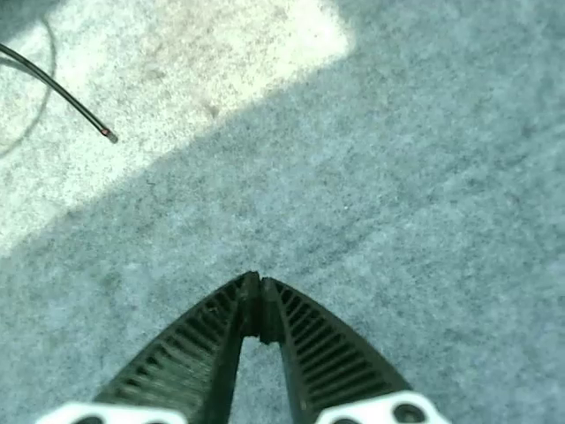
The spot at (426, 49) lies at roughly 6.4 inches from the camera.
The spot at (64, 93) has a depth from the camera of 7.6 inches.
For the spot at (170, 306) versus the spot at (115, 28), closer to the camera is the spot at (170, 306).
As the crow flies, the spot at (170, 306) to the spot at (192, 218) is 1.4 inches.
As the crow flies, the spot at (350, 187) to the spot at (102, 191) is 4.4 inches.
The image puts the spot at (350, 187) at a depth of 6.2 inches.
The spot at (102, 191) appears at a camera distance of 7.1 inches.
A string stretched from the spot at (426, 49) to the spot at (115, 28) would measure 5.9 inches.
